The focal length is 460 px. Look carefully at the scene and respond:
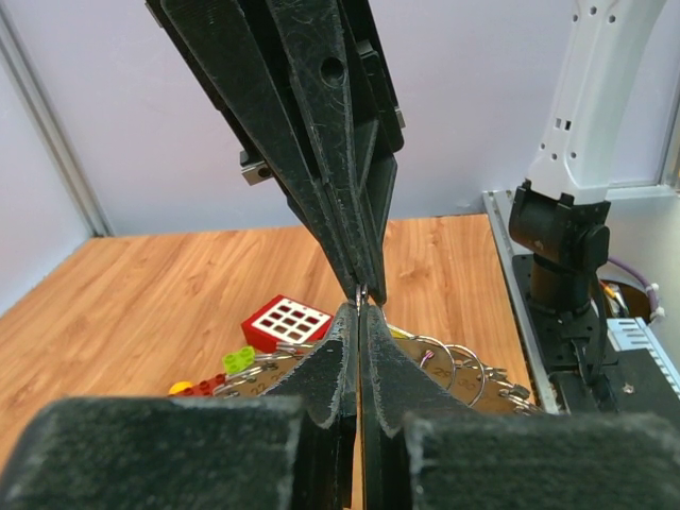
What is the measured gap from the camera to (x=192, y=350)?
0.552 meters

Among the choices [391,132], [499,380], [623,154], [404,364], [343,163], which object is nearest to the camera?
[404,364]

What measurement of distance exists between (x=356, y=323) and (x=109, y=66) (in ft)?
2.613

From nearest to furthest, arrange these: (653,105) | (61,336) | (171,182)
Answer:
(61,336) < (653,105) < (171,182)

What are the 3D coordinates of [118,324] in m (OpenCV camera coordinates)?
(-0.293, 0.092, 0.621)

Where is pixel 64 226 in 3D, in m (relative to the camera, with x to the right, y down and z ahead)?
(-0.491, -0.050, 0.842)

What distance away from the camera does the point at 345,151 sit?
15.6 centimetres

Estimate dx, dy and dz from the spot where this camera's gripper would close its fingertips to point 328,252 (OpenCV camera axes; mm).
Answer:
(-11, -20, 11)

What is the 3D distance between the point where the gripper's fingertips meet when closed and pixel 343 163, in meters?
0.051

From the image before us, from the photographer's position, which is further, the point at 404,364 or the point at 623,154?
the point at 623,154

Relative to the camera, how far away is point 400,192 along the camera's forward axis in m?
0.803

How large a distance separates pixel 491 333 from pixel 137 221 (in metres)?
0.704

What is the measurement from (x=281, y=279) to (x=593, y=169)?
41.4 cm

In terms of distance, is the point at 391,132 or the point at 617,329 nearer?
the point at 391,132

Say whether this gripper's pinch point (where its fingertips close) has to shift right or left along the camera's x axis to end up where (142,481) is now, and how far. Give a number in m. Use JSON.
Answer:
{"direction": "left", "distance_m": 0.020}

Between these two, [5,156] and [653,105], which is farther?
[5,156]

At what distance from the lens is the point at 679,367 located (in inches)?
16.43

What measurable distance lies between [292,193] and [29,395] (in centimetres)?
52.9

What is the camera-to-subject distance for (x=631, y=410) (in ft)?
1.317

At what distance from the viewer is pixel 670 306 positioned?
485mm

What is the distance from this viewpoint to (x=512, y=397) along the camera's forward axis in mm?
416

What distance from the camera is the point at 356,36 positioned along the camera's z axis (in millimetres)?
182

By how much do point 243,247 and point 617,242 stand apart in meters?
0.552

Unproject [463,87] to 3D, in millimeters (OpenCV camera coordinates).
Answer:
(191, -258, 699)

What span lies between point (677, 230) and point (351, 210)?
2.097ft

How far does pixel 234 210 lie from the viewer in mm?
863

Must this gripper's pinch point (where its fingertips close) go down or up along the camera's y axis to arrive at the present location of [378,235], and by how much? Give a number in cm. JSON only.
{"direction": "up", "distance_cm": 2.7}
